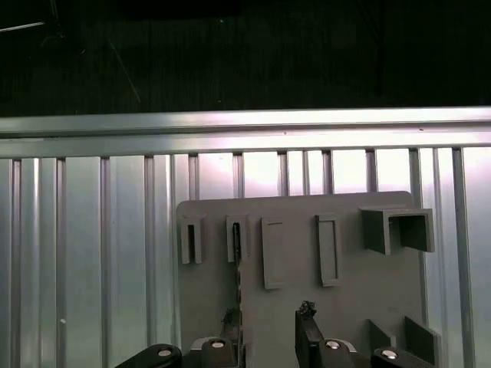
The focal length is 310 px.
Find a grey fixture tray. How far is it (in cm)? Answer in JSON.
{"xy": [341, 252], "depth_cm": 26.2}
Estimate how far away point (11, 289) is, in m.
0.264
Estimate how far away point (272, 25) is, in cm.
104.3
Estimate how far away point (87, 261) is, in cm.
26.5
